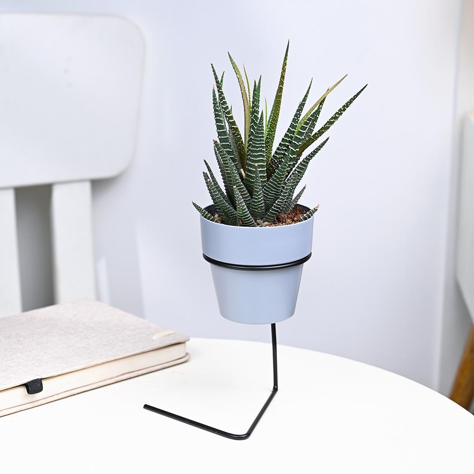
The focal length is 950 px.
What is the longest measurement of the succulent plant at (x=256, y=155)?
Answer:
15 cm
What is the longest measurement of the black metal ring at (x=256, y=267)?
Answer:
9 cm
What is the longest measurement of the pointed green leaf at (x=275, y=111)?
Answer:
10 cm
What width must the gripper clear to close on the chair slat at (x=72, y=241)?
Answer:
5 cm
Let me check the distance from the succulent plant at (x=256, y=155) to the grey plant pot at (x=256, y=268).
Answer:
9 cm
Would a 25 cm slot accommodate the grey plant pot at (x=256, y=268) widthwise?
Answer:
yes
